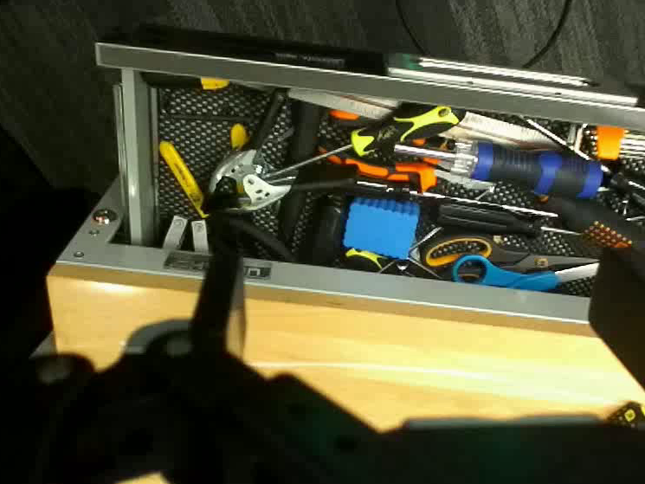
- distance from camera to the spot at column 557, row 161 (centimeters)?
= 60
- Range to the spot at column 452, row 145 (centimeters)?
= 61
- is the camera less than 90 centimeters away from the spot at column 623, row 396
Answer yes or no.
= yes
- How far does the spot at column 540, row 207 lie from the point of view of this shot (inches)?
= 25
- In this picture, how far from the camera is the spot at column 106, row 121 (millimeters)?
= 1445
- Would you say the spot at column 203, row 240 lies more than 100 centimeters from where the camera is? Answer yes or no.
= no
